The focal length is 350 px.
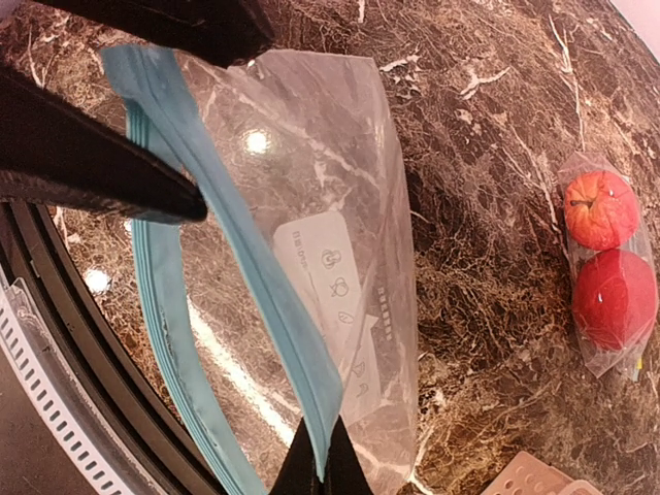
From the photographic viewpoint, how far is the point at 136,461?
0.227m

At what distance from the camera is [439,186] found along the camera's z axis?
0.256 meters

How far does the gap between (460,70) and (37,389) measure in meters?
0.472

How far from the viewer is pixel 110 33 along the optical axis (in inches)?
10.38

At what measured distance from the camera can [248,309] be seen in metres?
0.244

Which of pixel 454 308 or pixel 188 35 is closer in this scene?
pixel 188 35

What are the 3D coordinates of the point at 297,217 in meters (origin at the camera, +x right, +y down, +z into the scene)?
(-0.016, -0.022, 0.248)

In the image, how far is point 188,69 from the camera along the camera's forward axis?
0.260 meters

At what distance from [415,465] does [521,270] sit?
0.176 meters

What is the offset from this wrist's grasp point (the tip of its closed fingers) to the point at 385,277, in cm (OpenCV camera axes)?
(4.5, -3.1, 15.3)

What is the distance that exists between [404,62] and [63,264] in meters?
0.334

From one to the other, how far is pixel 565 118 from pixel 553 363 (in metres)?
0.226

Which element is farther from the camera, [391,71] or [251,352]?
[391,71]

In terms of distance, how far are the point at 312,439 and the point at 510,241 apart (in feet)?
0.787

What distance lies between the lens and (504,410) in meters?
0.241

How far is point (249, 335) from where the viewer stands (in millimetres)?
242

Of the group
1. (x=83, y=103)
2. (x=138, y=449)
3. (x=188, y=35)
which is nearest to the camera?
(x=188, y=35)

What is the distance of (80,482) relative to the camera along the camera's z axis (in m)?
0.221

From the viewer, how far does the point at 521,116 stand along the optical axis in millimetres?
264

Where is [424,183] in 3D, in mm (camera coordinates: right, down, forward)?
(78, -49, 256)

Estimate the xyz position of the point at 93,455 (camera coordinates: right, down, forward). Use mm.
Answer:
(-196, 179, 225)

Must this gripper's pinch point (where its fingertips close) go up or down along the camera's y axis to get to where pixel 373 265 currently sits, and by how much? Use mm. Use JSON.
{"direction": "up", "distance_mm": 40}

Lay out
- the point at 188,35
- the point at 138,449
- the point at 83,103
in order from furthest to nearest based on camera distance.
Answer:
1. the point at 83,103
2. the point at 138,449
3. the point at 188,35

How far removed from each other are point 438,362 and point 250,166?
0.201 meters

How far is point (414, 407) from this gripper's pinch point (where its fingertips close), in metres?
0.176

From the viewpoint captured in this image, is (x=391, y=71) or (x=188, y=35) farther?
(x=391, y=71)

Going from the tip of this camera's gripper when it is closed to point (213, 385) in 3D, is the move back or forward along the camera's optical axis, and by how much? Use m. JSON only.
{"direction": "forward", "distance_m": 0.144}
